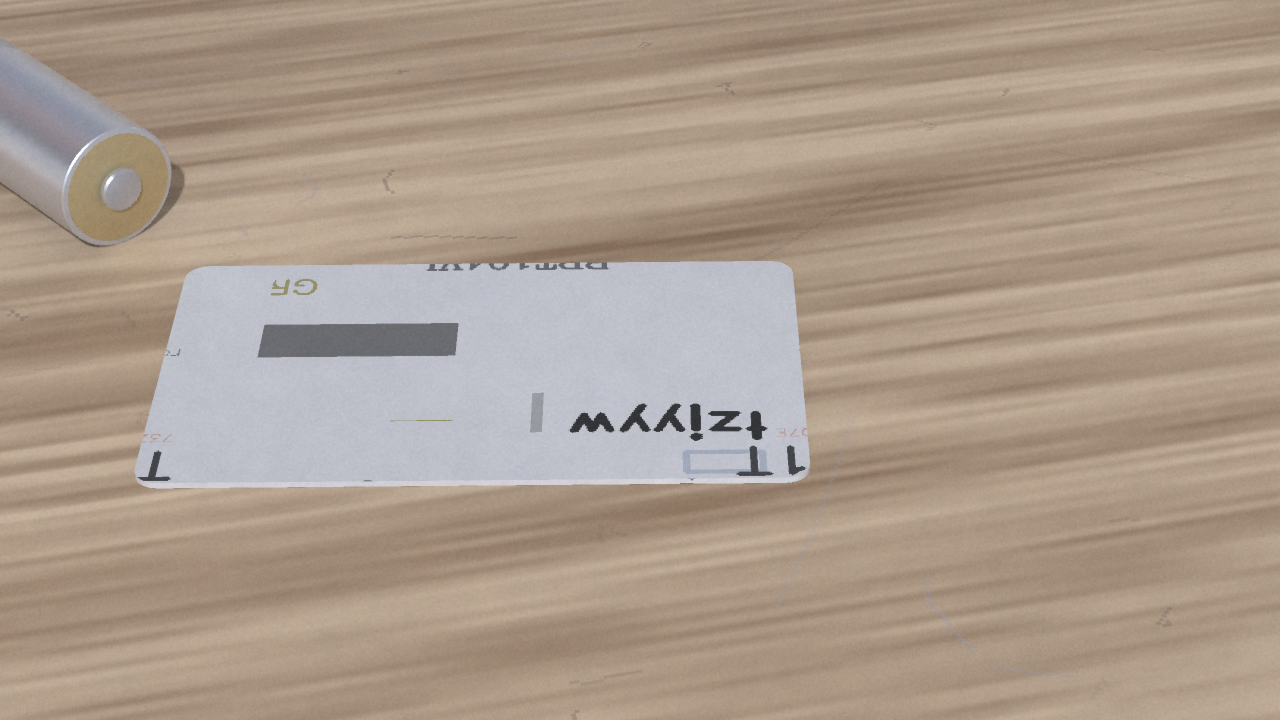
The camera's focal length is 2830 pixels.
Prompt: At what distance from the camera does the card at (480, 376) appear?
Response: 37.8 cm.

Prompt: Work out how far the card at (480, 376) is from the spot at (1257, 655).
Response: 11.0 cm.

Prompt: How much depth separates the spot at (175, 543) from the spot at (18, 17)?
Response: 12.7 cm.

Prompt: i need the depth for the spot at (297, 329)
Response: 38.8 cm.

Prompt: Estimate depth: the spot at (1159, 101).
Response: 44.5 cm.

